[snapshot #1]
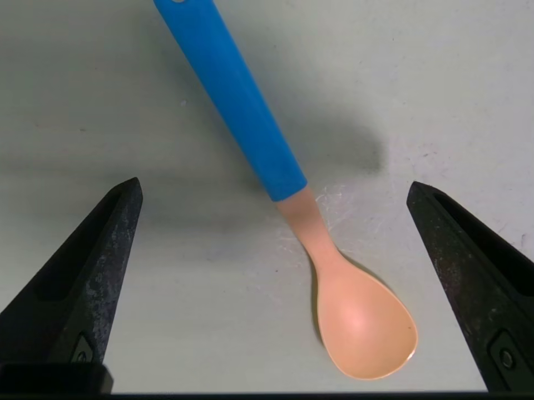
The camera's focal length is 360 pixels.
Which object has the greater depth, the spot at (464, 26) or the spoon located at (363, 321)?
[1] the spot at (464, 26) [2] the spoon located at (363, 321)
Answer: [2] the spoon located at (363, 321)
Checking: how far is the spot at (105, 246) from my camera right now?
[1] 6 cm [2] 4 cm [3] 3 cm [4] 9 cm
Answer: [4] 9 cm
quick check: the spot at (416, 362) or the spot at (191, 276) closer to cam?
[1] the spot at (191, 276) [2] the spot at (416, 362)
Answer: [1] the spot at (191, 276)
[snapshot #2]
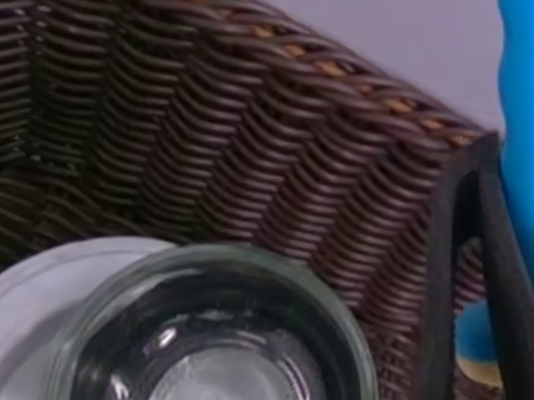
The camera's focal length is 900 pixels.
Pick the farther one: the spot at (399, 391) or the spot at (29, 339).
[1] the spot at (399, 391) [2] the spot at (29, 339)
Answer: [1] the spot at (399, 391)
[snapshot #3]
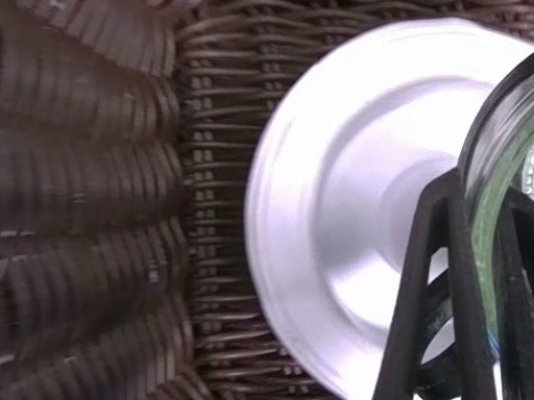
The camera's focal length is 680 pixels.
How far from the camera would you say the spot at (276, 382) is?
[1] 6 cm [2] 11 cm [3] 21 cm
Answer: [3] 21 cm
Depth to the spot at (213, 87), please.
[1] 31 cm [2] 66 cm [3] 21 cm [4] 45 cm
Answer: [3] 21 cm
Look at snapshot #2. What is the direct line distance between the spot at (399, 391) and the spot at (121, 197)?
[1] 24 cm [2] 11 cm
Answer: [2] 11 cm
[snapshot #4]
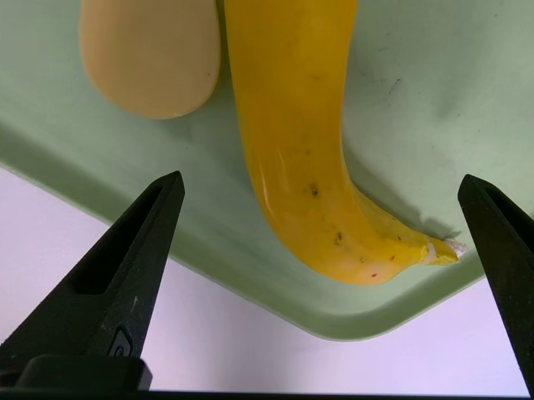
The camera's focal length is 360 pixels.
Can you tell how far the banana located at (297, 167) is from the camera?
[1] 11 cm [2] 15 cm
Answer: [1] 11 cm
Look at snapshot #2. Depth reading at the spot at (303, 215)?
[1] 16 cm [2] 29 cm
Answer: [2] 29 cm
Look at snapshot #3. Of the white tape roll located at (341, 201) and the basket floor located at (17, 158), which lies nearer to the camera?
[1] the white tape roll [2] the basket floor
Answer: [2] the basket floor
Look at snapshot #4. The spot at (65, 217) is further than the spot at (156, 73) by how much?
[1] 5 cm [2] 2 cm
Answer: [1] 5 cm
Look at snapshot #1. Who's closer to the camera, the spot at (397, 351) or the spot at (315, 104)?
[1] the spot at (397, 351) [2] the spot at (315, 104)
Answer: [2] the spot at (315, 104)
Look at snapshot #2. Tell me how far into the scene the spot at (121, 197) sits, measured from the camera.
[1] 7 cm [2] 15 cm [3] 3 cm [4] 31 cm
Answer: [4] 31 cm
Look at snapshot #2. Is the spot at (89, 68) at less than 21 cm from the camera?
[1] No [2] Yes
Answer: [1] No
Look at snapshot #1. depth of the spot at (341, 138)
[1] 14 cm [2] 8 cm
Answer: [1] 14 cm
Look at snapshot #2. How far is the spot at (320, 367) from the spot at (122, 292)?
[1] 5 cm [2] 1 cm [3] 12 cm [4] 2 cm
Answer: [1] 5 cm
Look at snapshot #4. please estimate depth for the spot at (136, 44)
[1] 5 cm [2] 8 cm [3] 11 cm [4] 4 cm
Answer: [3] 11 cm
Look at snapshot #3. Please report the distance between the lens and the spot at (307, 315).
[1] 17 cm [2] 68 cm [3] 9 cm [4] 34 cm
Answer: [1] 17 cm
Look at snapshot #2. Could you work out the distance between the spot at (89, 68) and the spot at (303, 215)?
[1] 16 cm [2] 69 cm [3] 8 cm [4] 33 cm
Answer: [3] 8 cm
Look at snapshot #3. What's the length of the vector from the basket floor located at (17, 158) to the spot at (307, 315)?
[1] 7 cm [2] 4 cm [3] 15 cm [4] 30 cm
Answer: [1] 7 cm
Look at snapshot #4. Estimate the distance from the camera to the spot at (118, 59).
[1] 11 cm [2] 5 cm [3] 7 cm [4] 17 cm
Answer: [1] 11 cm
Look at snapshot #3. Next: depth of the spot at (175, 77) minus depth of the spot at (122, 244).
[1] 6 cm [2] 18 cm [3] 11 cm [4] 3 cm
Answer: [4] 3 cm
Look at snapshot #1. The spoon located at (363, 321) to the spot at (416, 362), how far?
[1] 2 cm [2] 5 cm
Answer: [2] 5 cm
